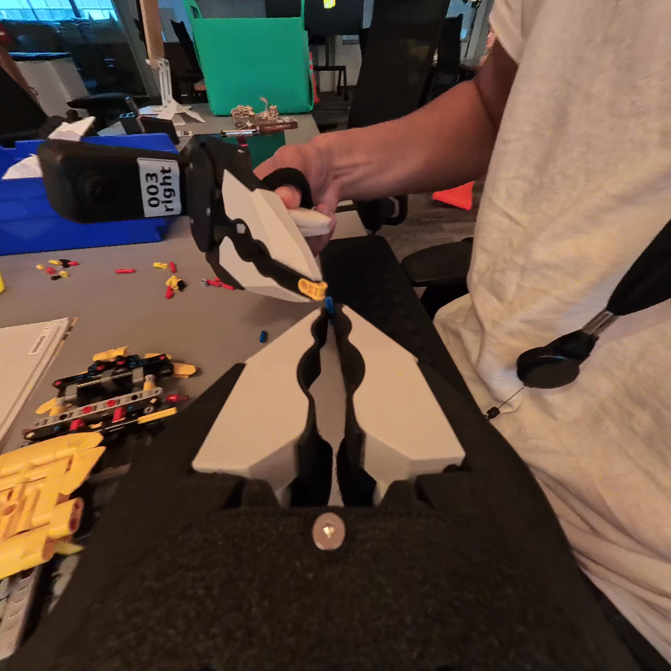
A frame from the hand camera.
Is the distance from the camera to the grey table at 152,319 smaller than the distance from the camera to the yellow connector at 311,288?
no
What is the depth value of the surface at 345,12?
462.2 cm
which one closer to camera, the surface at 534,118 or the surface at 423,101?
the surface at 534,118
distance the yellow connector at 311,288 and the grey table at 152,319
26.0 cm
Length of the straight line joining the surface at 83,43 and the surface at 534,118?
695.9 cm
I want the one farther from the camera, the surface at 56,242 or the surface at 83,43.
the surface at 83,43
